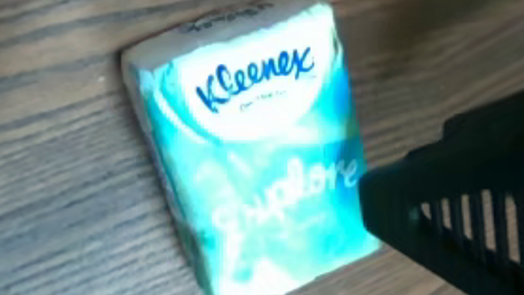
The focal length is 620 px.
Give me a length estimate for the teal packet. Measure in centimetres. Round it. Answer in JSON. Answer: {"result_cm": 7}
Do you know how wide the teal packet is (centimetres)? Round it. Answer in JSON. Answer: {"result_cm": 5}
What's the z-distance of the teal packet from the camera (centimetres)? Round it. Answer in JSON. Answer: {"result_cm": 14}
